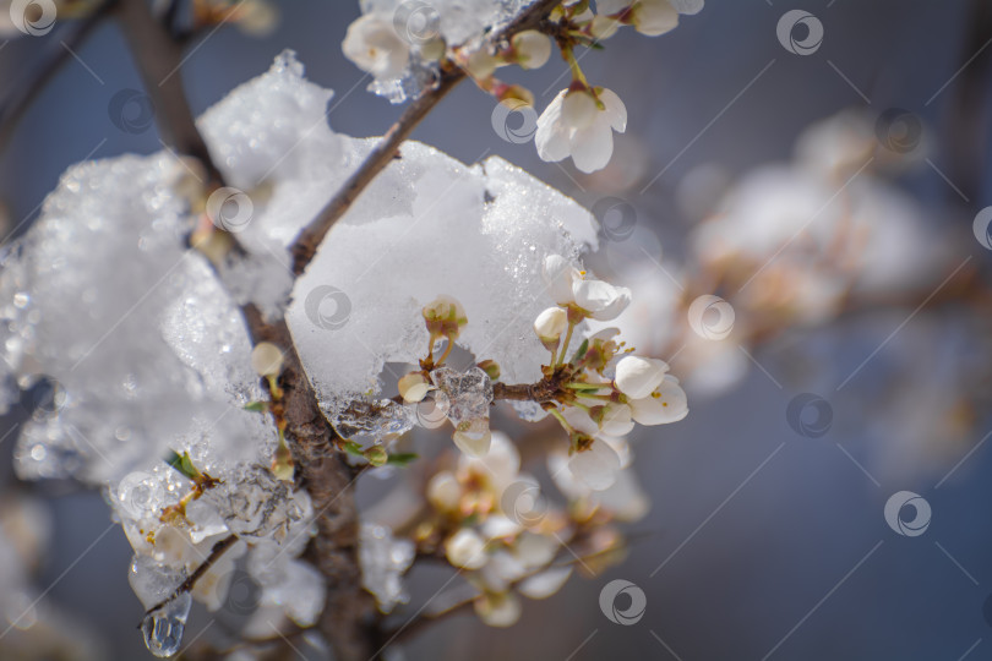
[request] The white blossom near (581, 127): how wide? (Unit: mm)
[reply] Roughly 14 millimetres
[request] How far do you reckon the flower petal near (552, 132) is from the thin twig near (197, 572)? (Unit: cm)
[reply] Roughly 8.2 centimetres
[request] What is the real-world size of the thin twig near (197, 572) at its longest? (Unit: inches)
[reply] Roughly 0.8 inches
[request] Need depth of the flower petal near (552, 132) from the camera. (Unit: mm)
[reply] Roughly 115 millimetres
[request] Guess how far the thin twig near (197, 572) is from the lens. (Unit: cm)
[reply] Roughly 11.8 centimetres
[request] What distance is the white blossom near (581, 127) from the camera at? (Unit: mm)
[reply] Roughly 113 millimetres
